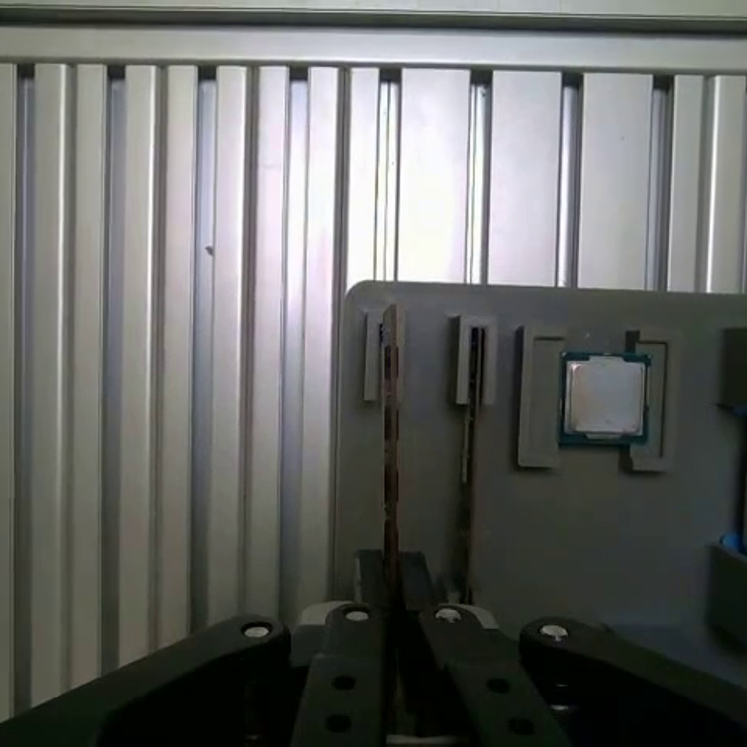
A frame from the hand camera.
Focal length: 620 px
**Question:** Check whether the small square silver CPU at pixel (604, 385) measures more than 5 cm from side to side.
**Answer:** no

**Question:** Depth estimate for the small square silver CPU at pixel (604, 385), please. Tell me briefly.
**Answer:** The small square silver CPU at pixel (604, 385) is at a depth of 248 mm.

